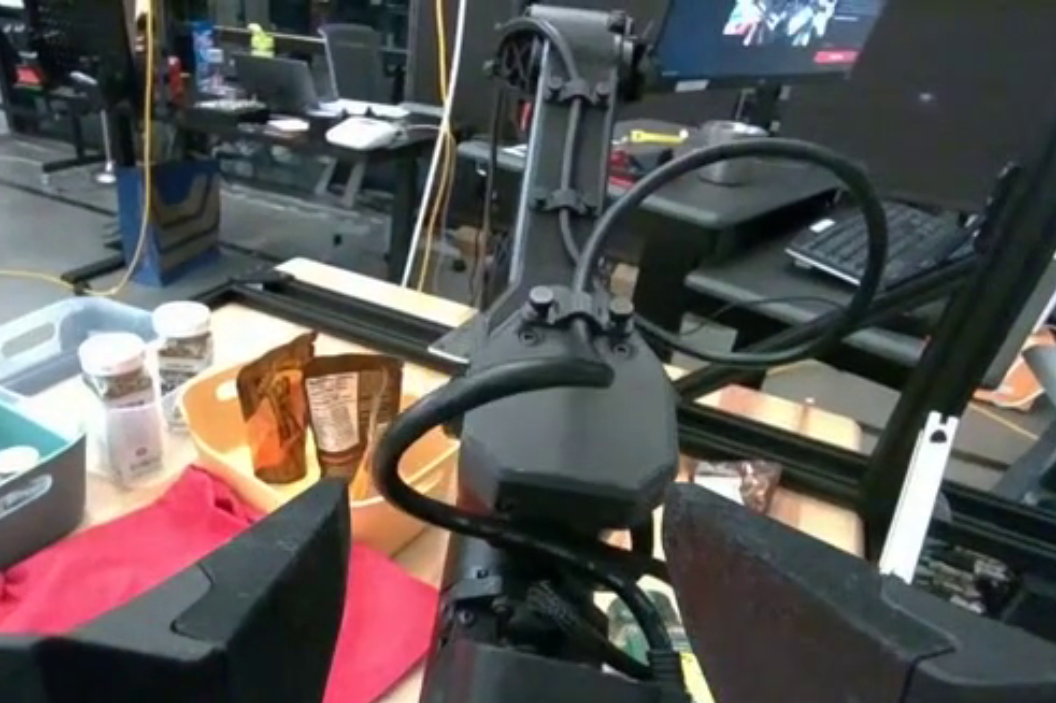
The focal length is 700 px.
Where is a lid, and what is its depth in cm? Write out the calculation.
Pixel: (112, 351)
Edges: (78, 354), (143, 354)
Size in pixels = 143 − 78 = 65 px
Real size ≈ 4.8 cm
Depth = focal length × real size / size in pixels = 700 × 4.8 / 65 = 51.7 cm
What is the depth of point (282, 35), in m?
2.544
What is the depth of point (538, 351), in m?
0.214
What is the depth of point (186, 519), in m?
0.515
